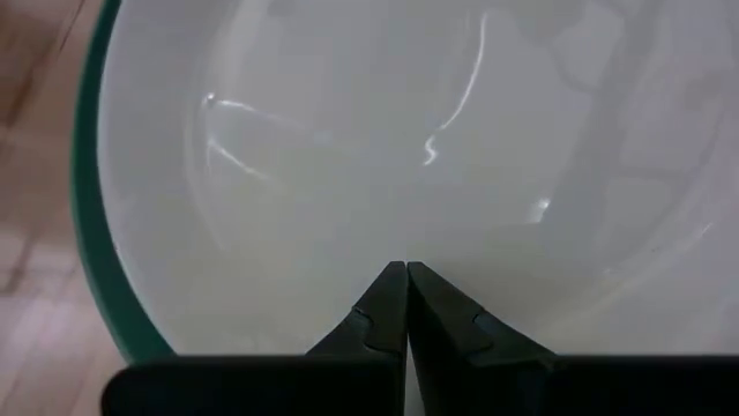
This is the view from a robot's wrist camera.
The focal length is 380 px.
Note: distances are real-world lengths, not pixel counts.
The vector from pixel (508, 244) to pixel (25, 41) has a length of 29.3 cm.
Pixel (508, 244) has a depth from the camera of 12.9 cm.
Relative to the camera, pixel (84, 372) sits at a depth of 15.7 cm.
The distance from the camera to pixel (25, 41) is 22.2 cm.
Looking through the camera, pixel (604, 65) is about 12.6 cm away.
